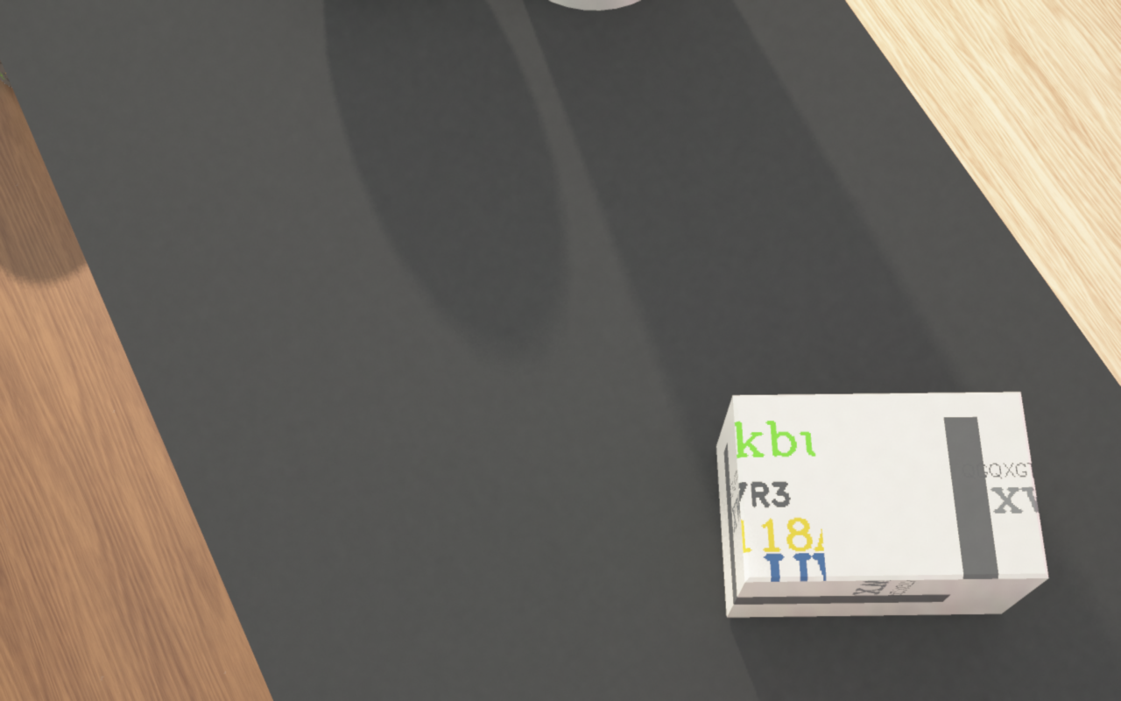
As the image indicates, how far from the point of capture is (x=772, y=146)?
0.361m

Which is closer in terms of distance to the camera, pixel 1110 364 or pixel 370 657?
pixel 370 657

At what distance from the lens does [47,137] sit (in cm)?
36.1

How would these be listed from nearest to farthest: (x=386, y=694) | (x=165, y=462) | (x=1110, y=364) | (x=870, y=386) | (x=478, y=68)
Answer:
(x=386, y=694)
(x=870, y=386)
(x=478, y=68)
(x=165, y=462)
(x=1110, y=364)

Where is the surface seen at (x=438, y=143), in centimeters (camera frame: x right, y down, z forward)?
(-3.1, -5.3, 36.1)

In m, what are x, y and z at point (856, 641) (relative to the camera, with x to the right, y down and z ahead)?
(0.065, 0.064, 0.312)

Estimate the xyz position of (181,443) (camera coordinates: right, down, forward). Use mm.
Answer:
(-88, 22, 329)

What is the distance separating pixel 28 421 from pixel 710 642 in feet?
2.140

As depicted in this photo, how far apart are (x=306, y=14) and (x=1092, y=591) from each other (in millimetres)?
242

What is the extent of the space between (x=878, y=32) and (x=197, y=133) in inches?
59.72

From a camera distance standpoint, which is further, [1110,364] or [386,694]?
[1110,364]

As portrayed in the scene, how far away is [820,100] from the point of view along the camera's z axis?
0.366 m

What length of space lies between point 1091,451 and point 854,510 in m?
0.076

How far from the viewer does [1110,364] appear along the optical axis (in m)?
1.585

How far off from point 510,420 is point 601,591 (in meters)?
0.046

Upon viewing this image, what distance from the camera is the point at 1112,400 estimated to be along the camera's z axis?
334 mm

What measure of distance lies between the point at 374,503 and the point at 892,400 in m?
0.118

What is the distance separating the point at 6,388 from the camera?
2.843 ft

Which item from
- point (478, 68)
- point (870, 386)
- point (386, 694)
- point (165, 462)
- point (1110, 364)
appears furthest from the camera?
point (1110, 364)

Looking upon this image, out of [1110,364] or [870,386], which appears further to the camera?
[1110,364]

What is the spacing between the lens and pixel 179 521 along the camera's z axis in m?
0.834

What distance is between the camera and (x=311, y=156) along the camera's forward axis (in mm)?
359

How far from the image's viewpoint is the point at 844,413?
11.66 inches
